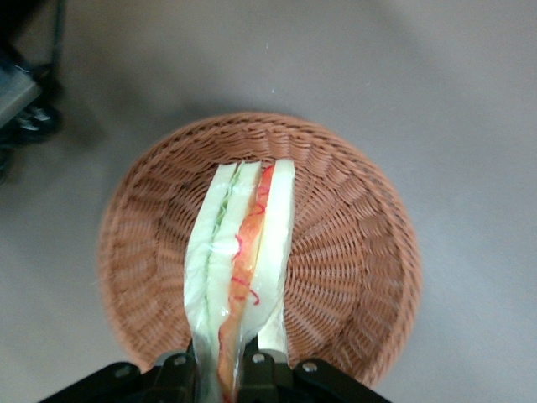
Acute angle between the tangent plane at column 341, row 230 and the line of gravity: 83°
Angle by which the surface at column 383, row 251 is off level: 62°
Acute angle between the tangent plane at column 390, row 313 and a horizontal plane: 62°
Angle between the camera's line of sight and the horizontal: 80°
